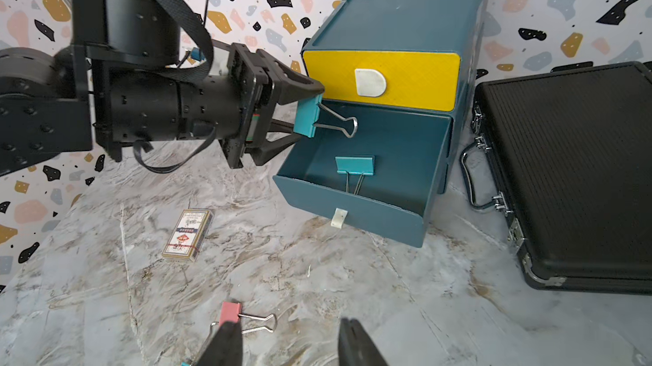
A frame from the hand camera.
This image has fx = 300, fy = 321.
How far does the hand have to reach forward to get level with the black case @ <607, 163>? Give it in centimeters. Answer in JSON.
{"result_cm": 24.3}
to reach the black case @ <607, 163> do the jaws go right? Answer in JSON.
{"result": true}
